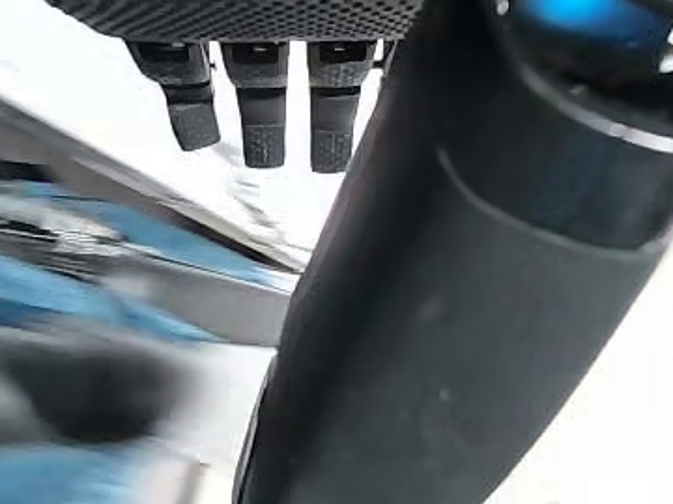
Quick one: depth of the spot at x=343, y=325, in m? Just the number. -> 0.065
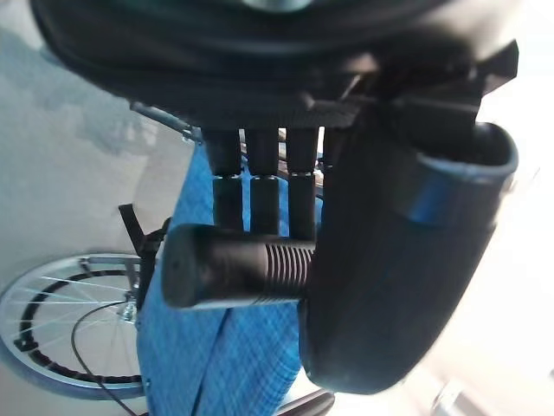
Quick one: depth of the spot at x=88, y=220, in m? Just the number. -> 0.726
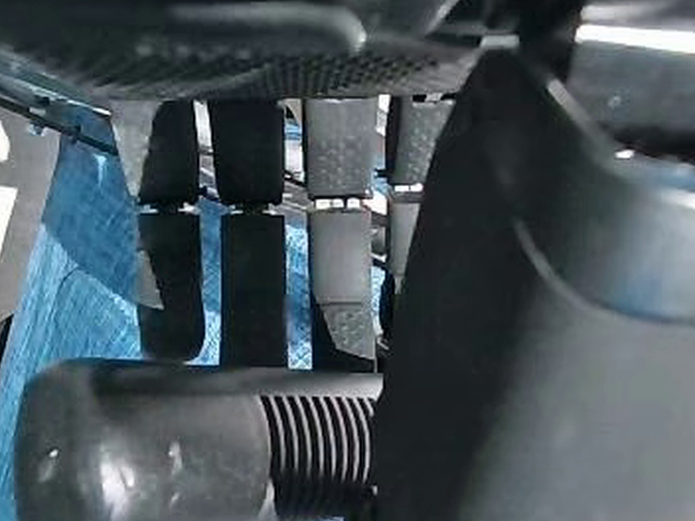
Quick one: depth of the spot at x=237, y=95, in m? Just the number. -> 0.087
